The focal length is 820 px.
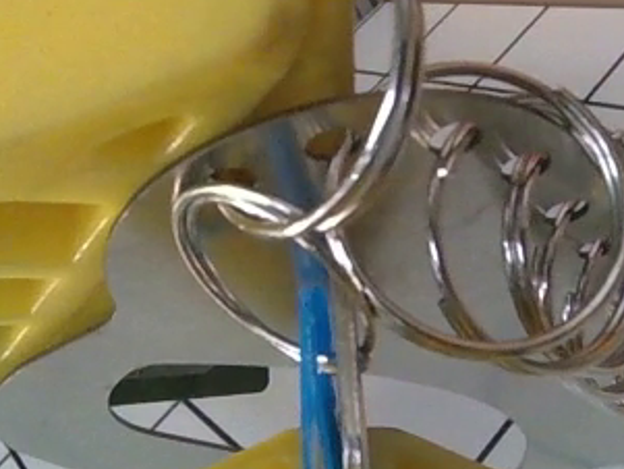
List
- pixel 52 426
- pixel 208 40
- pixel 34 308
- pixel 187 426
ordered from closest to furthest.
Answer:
1. pixel 208 40
2. pixel 34 308
3. pixel 52 426
4. pixel 187 426

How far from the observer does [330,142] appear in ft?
0.201

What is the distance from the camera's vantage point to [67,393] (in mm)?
101

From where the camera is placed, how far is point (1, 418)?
4.19 inches

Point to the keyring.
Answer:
[577,272]

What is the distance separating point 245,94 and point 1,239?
0.076ft

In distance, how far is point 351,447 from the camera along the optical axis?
0.244 feet

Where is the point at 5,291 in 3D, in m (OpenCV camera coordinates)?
(-0.026, 0.005, 0.071)

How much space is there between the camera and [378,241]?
85 millimetres

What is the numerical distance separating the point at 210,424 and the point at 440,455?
42.0 centimetres

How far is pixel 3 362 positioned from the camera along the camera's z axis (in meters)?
0.083

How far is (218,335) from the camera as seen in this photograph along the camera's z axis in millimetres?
89

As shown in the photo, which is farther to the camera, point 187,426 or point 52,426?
point 187,426

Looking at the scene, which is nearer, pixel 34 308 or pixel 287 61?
pixel 287 61

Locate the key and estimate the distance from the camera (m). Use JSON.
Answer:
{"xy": [318, 335], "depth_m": 0.078}

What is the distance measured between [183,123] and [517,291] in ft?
0.166

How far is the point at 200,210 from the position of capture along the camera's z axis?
0.217ft

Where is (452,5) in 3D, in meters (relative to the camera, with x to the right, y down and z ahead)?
(0.124, -0.202, 0.706)

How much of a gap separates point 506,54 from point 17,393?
55.9 cm
